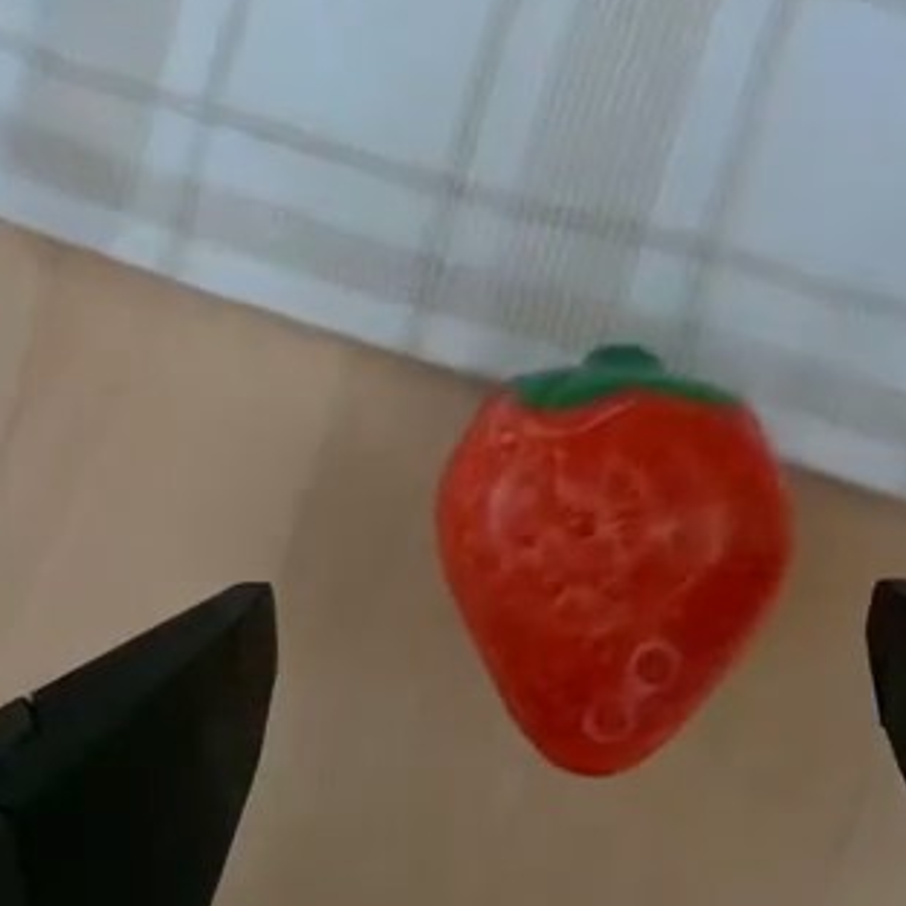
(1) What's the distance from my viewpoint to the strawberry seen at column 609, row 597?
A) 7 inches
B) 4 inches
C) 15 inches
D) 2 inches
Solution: B
